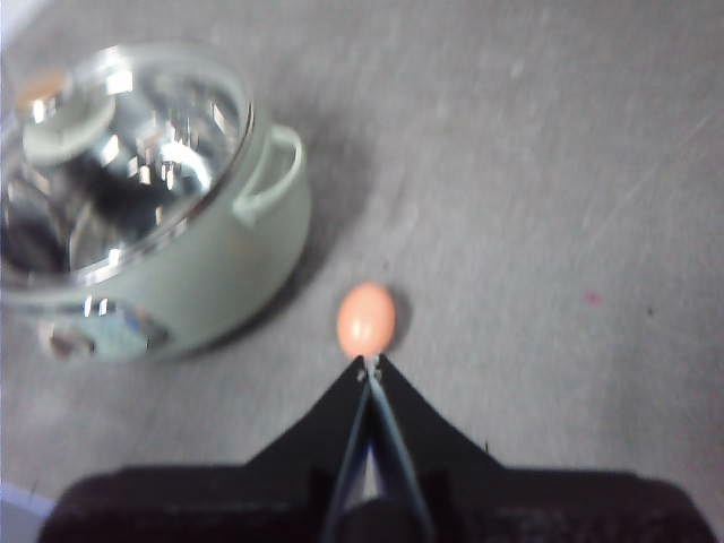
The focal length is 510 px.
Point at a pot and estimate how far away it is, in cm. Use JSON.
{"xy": [148, 204], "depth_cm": 49.3}
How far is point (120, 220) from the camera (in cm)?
48.4
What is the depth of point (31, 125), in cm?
33.5
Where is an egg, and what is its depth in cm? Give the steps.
Position in the image: (364, 318)
Edge pixels: (337, 320), (396, 320)
Size in the image = 396 - 337 = 59 px
Physical size ~ 4.3 cm
Distance from the camera = focal length * physical size / size in the image = 510 * 4.3 / 59 = 37.2 cm
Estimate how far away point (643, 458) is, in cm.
31.2
